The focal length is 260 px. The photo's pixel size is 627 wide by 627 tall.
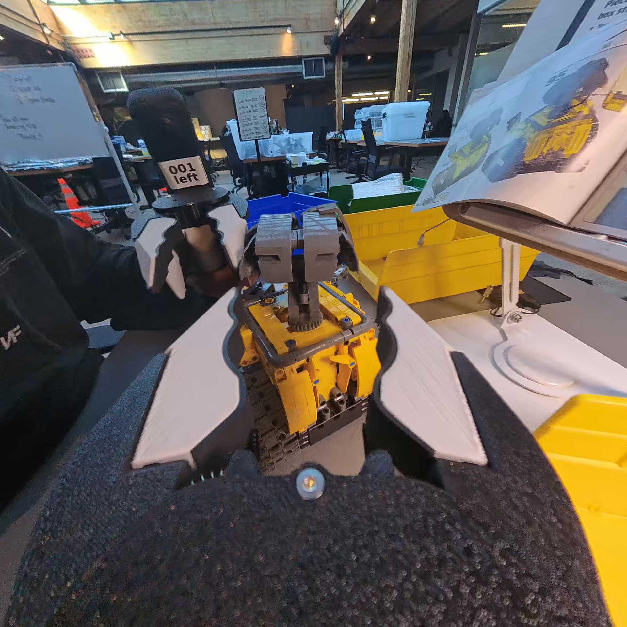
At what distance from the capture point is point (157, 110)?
0.218 metres

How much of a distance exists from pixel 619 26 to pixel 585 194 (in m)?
0.103

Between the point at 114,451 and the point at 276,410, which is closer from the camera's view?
the point at 114,451

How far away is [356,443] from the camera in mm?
242

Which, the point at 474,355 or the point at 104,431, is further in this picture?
the point at 474,355

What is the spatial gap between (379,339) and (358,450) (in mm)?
168

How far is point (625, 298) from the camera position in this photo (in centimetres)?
65.7

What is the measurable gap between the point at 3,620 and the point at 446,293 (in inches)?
21.13

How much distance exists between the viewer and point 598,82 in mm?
170

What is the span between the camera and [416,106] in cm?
351.9

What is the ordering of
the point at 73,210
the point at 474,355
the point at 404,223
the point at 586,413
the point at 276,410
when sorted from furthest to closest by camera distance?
1. the point at 73,210
2. the point at 404,223
3. the point at 474,355
4. the point at 276,410
5. the point at 586,413

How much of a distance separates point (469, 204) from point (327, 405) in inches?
9.47

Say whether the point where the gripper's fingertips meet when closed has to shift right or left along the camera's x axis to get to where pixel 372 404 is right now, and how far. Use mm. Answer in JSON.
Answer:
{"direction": "right", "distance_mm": 18}

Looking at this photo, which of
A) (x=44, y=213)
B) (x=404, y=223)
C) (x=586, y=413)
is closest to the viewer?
(x=586, y=413)

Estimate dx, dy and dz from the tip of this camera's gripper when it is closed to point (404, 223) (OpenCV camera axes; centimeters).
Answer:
(19.3, -17.6, 40.3)

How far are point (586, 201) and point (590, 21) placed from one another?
155 millimetres

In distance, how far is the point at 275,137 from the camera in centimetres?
264.9

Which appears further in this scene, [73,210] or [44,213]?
[73,210]

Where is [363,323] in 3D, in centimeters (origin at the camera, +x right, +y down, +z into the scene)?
(3.9, 0.8, 20.5)

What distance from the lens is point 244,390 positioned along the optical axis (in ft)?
0.251

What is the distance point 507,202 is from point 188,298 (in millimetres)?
429

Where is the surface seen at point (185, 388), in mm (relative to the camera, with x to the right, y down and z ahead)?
(-37, 22, 76)

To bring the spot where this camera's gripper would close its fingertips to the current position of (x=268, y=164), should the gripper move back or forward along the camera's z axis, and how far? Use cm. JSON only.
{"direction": "forward", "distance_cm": 264.5}

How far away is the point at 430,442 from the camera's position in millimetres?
63

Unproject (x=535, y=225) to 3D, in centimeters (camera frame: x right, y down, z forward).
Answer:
(17.3, -6.9, 20.6)

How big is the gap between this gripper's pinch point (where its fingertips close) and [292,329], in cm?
5.7

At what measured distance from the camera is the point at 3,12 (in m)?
4.135
